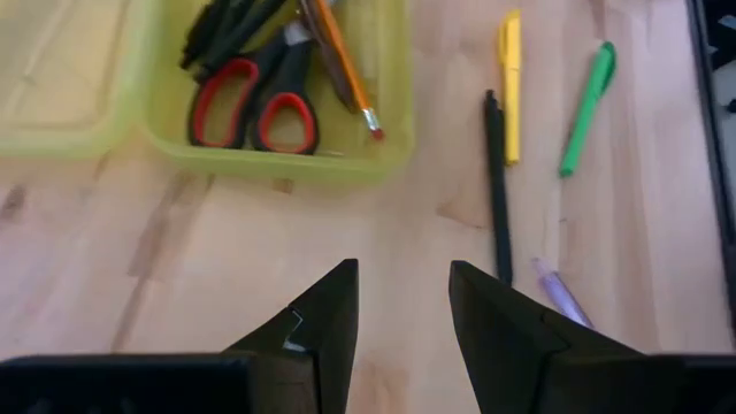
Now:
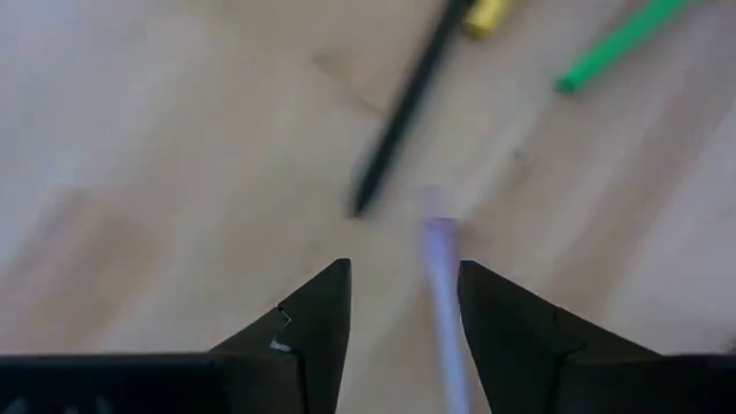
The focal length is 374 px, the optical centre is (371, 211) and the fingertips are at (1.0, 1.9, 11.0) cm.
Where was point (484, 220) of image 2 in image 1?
[569, 267]
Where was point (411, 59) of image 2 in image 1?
[486, 190]
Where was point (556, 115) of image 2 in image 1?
[569, 190]
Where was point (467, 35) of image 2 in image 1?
[507, 166]
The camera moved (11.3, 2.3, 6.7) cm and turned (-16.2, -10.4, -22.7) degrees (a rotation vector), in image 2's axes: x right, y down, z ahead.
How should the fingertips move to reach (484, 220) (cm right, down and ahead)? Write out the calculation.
Match in image 1: (569, 267)
Lens distortion: small
Corrected for the turn = (569, 267) rotated by (16.2, 10.4, 22.7) degrees = (635, 256)
Disparity in x = 635 − 484 = 151 px
Pixels from centre = 635 − 371 = 264 px
Depth = (focal length × move right − pixels from centre × move ahead) / disparity = (374 × 11.3 − 264 × 6.7) / 151 = (4226.2 − 1768.8) / 151 = 2457.4 / 151 = 16.3 cm
Right of the camera = (x − centre x) × depth / focal length = (484 − 371) × 16.3 / 374 = 4.9 cm
Down from the camera = (y − centre y) × depth / focal length = (220 − 211) × 16.3 / 374 = 0.4 cm
From the fingertips = (right, down, depth) − fingertips = (4.9, 0.4, 16.3) − (1.0, 1.9, 11.0) = (3.9, -1.5, 5.3) cm
If I closed now, would that point be between the fingertips? no
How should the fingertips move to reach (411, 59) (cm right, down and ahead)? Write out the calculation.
Match in image 1: (486, 190)
Lens distortion: small
Corrected for the turn = (486, 190) rotated by (16.2, 10.4, 22.7) degrees = (592, 144)
Disparity in x = 592 − 411 = 181 px
Pixels from centre = 592 − 371 = 221 px
Depth = (focal length × move right − pixels from centre × move ahead) / disparity = (374 × 11.3 − 221 × 6.7) / 181 = (4226.2 − 1480.7) / 181 = 2745.5 / 181 = 15.2 cm
Right of the camera = (x − centre x) × depth / focal length = (411 − 371) × 15.2 / 374 = 1.6 cm
Down from the camera = (y − centre y) × depth / focal length = (59 − 211) × 15.2 / 374 = -6.2 cm
From the fingertips = (right, down, depth) − fingertips = (1.6, -6.2, 15.2) − (1.0, 1.9, 11.0) = (0.6, -8.1, 4.2) cm
If I closed now, would that point be between the fingertips? no
